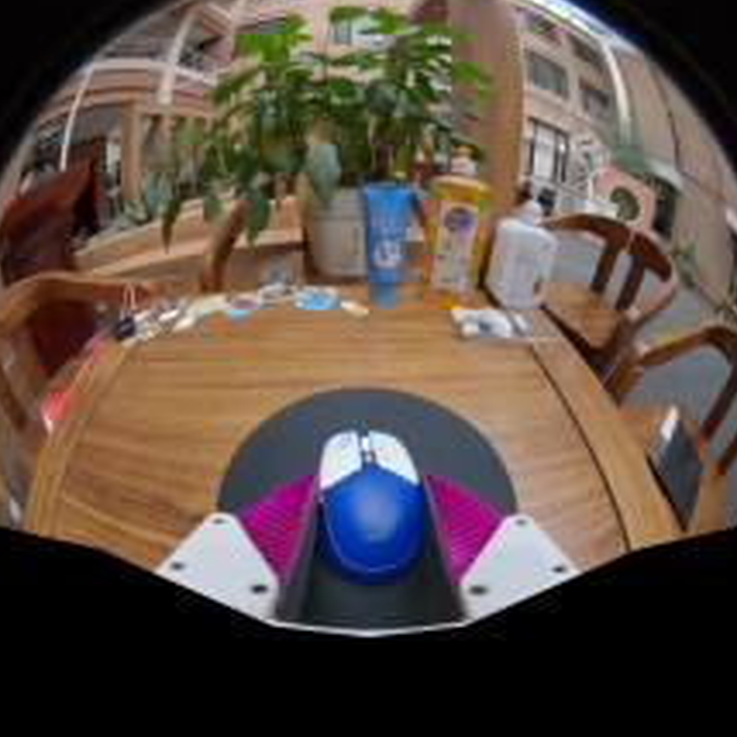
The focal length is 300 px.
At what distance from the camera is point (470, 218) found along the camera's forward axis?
0.318m

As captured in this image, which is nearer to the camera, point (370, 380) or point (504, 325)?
point (370, 380)

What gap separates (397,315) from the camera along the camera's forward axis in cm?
38.2

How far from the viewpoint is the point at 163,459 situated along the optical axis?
0.201 metres

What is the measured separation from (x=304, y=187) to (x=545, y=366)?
2.111ft

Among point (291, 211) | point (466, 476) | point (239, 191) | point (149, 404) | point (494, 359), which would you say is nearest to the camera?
point (466, 476)

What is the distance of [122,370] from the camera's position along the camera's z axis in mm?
281

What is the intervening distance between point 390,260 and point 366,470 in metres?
0.282

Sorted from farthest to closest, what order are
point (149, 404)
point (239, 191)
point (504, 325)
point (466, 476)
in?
point (239, 191), point (504, 325), point (149, 404), point (466, 476)

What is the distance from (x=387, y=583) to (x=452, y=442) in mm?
122

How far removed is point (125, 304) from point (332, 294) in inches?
21.41

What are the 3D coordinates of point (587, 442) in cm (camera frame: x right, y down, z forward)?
(21.0, 7.2, 22.6)

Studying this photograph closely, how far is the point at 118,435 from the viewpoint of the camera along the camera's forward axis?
0.210 m

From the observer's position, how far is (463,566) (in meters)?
0.077

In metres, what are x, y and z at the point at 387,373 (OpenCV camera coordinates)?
(0.019, 0.005, 0.296)

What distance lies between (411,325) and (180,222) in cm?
186.2

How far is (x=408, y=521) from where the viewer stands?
0.486 feet

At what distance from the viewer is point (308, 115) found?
1.742 ft

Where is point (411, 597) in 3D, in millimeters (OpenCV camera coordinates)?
(25, 136, 138)

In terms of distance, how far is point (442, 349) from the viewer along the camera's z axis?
32.9 centimetres

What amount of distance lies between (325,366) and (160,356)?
21.3 centimetres

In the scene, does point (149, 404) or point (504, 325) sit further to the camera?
point (504, 325)
